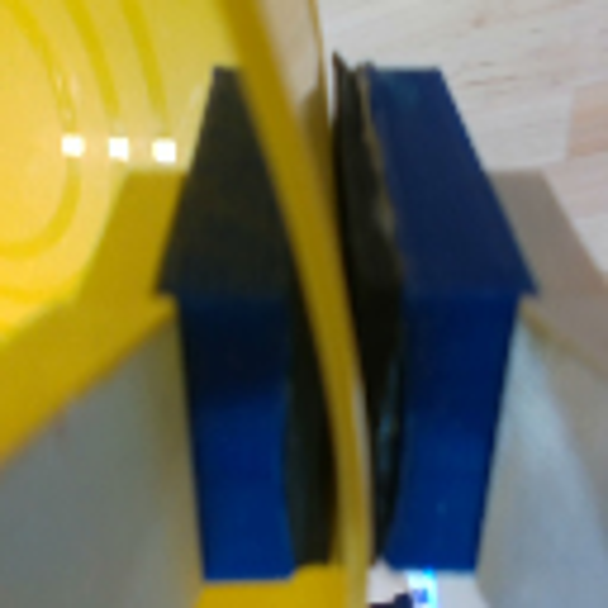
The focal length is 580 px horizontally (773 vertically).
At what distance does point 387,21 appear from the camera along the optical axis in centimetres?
29.8

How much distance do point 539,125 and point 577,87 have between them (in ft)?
0.077

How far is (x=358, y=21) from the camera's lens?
297 mm

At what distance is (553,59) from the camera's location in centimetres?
31.3

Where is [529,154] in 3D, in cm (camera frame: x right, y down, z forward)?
(13.0, -6.4, 34.2)

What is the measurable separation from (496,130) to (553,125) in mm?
32

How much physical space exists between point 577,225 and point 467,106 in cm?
10.3

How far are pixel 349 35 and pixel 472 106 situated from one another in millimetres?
77

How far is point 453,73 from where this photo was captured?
0.314 metres

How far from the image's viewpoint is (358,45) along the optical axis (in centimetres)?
30.3

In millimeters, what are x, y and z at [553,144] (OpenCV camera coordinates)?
(143, -68, 340)

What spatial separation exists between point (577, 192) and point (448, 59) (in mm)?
111

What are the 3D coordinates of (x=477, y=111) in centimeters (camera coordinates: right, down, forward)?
(9.5, -7.9, 32.6)

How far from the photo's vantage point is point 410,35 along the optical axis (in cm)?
30.2

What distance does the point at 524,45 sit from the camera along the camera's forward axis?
1.010 ft

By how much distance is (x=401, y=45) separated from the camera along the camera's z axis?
304 mm

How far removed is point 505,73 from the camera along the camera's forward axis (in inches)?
12.43
